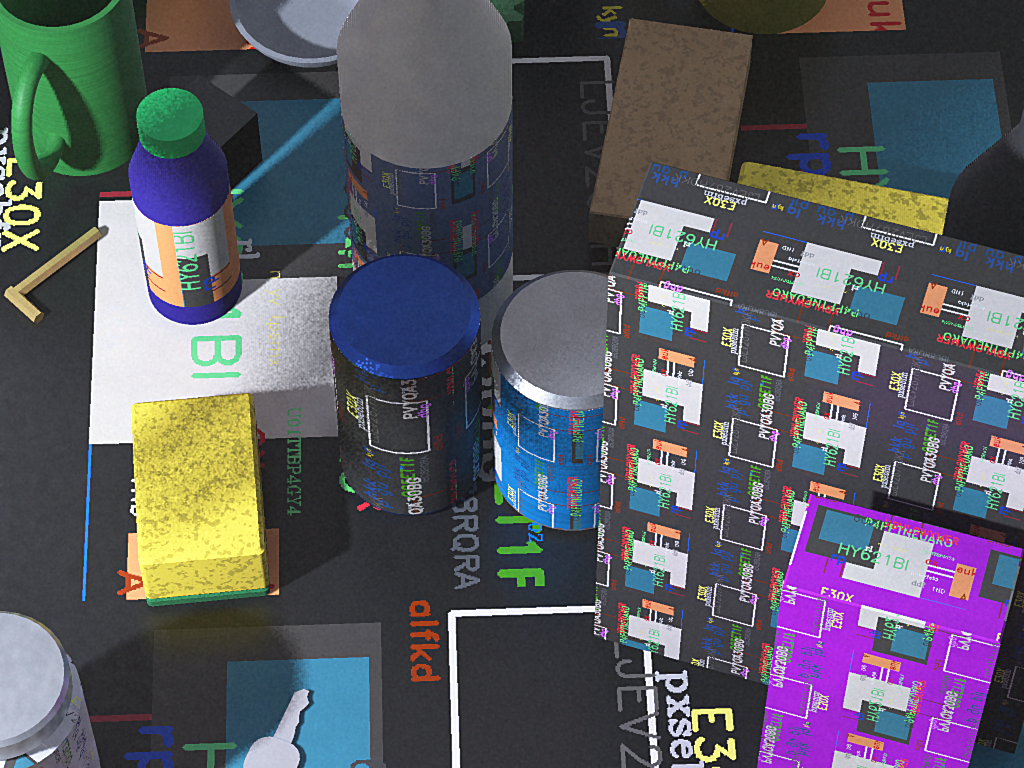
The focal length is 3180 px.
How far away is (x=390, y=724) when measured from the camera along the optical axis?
140.6 cm

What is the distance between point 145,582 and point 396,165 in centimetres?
21.8

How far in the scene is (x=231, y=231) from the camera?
1487mm

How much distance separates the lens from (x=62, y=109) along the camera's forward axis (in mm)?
1528

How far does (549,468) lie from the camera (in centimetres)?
141.3

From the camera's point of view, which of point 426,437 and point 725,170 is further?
point 725,170

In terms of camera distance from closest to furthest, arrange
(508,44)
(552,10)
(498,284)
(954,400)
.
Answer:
1. (954,400)
2. (508,44)
3. (498,284)
4. (552,10)

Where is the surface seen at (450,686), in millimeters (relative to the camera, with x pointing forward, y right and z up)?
(1416, -27, -135)

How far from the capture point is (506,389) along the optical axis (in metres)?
1.39

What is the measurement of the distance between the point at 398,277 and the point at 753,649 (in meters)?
0.23

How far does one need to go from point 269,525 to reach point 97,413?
0.10m

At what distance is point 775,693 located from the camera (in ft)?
4.23

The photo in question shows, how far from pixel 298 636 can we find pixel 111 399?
6.19 inches

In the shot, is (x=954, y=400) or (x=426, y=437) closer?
(x=954, y=400)

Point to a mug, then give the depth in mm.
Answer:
(72, 84), 1512 mm

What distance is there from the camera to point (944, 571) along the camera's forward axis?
1.22m

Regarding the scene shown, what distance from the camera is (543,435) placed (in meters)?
1.39

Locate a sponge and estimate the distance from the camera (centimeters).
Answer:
(199, 499), 142.2 centimeters

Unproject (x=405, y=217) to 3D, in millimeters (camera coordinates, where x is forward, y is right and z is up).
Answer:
(1418, -47, 74)
